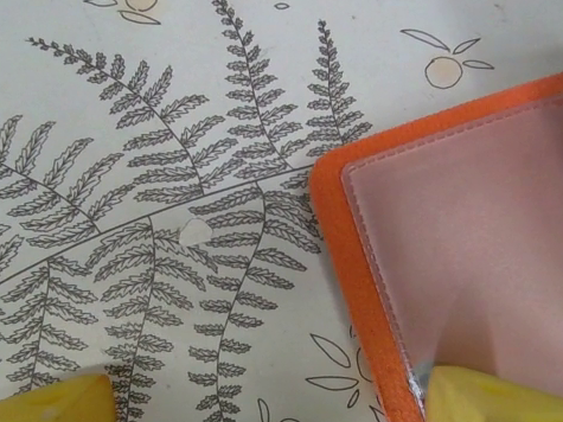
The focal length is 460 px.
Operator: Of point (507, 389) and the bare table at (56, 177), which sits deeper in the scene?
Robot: bare table at (56, 177)
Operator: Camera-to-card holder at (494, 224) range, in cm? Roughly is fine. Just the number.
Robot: 10
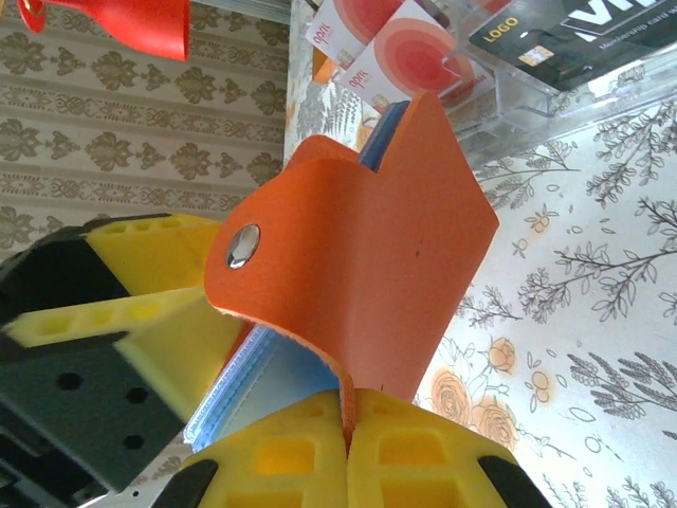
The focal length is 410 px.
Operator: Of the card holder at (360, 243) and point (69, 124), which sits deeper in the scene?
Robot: point (69, 124)
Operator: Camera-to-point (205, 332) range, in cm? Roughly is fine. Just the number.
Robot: 13
